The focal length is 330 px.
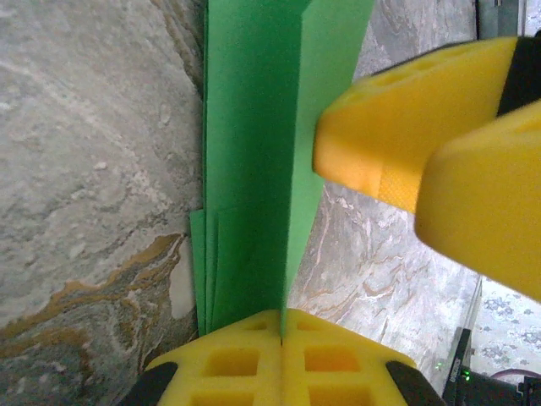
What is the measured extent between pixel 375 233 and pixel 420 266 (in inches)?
4.13

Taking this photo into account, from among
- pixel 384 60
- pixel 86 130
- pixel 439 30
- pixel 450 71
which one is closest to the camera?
pixel 86 130

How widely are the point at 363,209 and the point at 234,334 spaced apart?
0.331 ft

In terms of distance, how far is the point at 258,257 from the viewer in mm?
86

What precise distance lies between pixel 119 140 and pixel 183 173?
0.052 feet

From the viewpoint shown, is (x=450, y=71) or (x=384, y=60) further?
(x=384, y=60)

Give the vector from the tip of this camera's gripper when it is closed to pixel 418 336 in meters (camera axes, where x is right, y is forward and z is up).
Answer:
(0.112, 0.168, -0.070)

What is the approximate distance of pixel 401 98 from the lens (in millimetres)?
77

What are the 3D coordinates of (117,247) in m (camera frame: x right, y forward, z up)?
(-0.030, 0.063, -0.008)

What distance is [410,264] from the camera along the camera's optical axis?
0.752 ft

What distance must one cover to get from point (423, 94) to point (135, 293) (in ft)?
0.254

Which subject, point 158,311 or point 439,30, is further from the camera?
point 439,30

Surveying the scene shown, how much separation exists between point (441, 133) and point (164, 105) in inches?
2.46

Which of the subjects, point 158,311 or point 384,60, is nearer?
point 158,311

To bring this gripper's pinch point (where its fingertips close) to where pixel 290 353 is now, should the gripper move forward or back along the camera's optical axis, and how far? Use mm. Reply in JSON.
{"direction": "back", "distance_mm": 27}

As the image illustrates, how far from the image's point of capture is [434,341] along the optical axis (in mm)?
319

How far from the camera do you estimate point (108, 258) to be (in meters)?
0.062

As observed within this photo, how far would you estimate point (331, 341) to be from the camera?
0.071 m

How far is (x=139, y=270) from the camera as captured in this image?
2.65 inches

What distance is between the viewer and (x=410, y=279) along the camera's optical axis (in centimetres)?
23.2

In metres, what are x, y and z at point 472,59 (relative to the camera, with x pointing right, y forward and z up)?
(0.049, 0.081, 0.035)

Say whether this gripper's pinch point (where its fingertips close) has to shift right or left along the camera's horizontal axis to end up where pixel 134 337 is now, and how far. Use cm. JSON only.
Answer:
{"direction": "left", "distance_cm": 3.0}

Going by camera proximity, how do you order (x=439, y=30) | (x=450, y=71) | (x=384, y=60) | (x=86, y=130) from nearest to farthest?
(x=86, y=130) < (x=450, y=71) < (x=384, y=60) < (x=439, y=30)

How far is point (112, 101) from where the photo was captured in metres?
0.061

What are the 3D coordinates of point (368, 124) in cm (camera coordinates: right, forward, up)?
(2.2, 7.7, 1.8)

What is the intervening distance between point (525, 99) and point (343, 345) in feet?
0.234

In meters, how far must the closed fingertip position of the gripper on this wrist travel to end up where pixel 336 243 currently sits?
0.054
